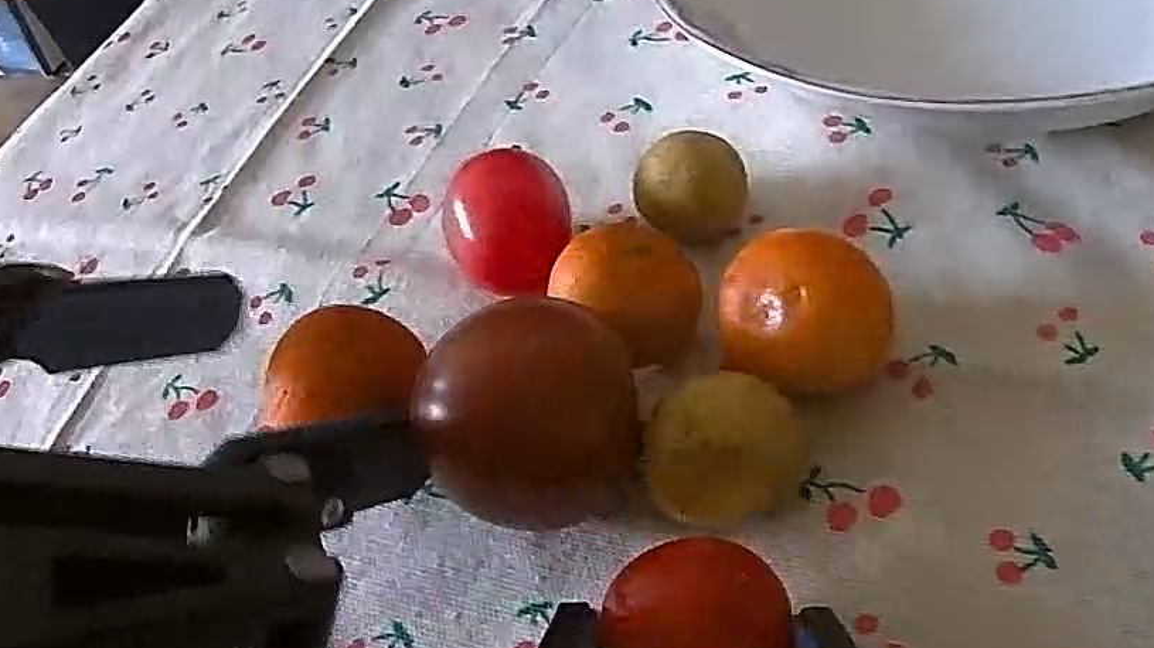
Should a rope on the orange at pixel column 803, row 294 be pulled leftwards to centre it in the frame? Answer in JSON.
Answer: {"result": "yes"}
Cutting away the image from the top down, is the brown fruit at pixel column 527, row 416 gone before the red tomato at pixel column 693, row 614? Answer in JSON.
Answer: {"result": "yes"}
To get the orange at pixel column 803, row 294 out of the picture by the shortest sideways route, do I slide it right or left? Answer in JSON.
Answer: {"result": "right"}
